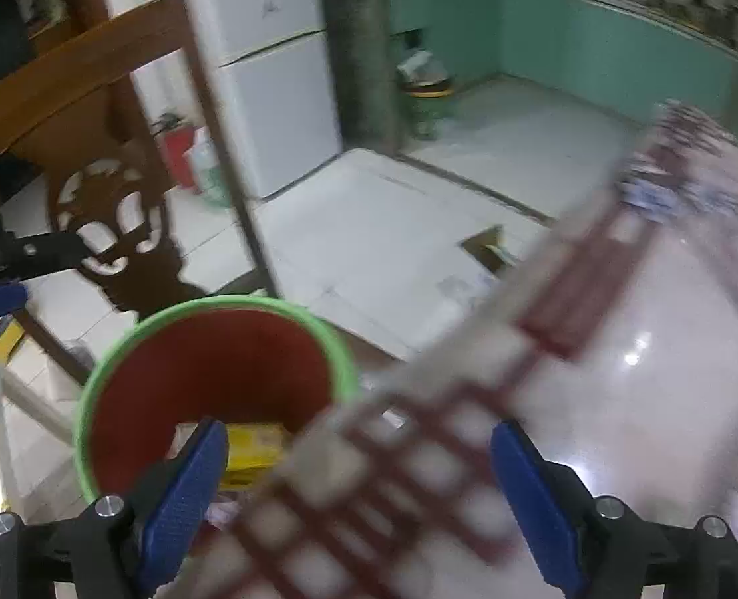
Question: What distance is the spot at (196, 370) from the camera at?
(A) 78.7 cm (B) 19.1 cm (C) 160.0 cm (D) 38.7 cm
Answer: D

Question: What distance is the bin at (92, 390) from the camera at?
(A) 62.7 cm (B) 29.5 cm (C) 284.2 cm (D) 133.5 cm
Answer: B

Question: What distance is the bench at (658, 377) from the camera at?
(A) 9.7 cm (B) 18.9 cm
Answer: B

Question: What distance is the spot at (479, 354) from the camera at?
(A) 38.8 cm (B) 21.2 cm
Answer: B

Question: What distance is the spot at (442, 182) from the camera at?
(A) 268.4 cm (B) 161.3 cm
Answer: B

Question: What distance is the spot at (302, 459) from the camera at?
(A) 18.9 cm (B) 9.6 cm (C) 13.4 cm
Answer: A

